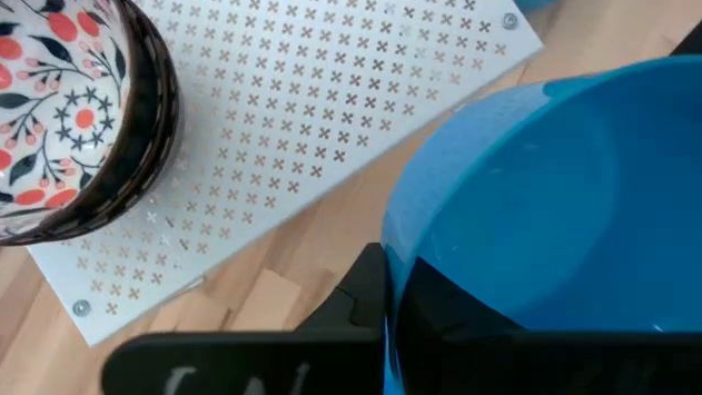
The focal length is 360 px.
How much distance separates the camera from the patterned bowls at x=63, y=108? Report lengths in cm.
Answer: Approximately 17.7 cm.
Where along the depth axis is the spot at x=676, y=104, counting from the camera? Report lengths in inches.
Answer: Approximately 3.9 in.
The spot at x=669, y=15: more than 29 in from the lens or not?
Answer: No.
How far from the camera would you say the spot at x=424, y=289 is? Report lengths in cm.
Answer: Approximately 7.5 cm.
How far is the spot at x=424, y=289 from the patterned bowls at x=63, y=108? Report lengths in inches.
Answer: Approximately 7.8 in.
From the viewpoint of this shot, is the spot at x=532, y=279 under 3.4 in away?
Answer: No.
